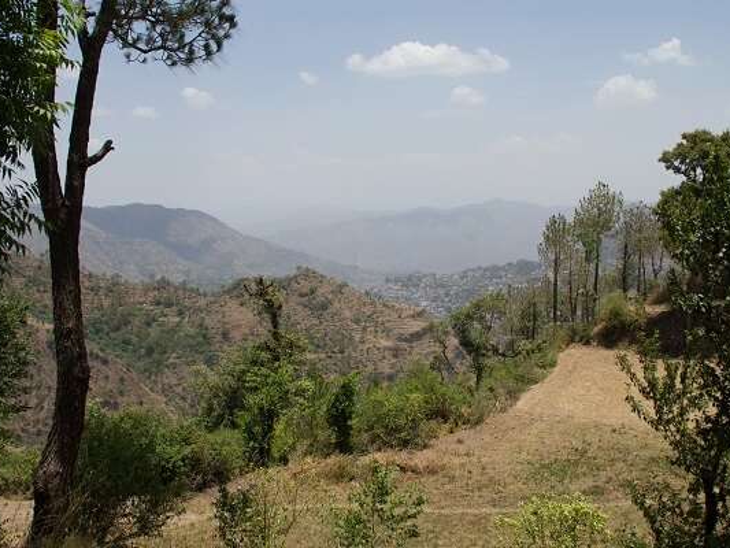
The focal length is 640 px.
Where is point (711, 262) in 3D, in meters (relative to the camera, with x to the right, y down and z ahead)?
(3.44, -0.12, 6.61)

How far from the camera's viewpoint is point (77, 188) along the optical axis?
7627 millimetres

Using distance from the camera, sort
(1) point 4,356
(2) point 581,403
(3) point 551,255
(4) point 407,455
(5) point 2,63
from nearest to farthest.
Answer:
(5) point 2,63
(1) point 4,356
(4) point 407,455
(2) point 581,403
(3) point 551,255

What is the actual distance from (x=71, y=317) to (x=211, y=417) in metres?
29.3

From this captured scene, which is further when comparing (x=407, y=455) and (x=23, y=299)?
(x=407, y=455)

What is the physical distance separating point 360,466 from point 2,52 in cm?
1489

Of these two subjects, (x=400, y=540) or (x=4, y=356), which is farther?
(x=4, y=356)

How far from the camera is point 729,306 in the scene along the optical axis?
21.5ft

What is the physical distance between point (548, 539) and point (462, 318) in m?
35.3

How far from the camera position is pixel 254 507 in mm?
6712

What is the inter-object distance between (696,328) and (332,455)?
51.1ft

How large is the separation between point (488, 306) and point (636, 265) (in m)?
22.6

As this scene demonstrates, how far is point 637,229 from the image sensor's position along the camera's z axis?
50444 millimetres

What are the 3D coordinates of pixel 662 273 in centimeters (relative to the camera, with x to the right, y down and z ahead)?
(2516, -5, 5609)

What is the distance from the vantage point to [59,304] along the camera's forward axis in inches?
298

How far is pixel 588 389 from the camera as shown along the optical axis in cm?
2449

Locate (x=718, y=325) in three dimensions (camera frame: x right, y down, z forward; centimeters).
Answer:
(349, 51, 657)

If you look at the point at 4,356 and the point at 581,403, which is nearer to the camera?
the point at 4,356

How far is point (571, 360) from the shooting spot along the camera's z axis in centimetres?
2949

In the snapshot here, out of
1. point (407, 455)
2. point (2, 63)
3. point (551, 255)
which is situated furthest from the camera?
point (551, 255)

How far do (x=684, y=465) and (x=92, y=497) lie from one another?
22.5ft

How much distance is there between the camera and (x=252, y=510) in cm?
656

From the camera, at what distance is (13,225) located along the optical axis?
5.40 metres
